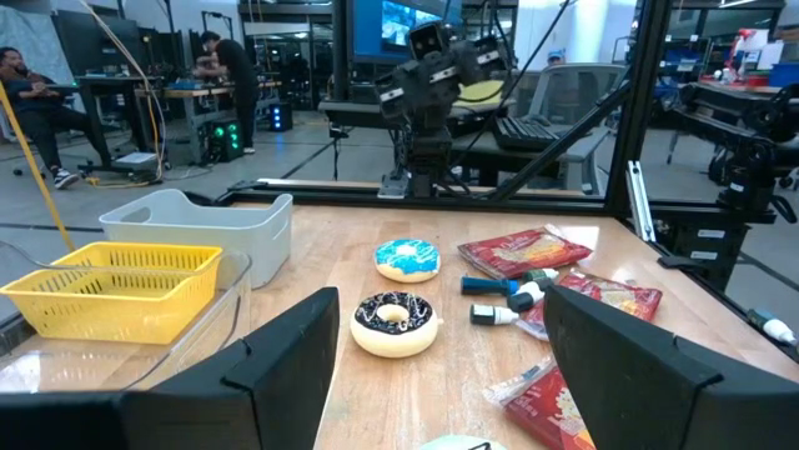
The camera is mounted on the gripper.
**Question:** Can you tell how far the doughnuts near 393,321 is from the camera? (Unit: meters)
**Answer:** 0.395m

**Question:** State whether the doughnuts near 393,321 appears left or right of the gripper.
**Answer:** Left

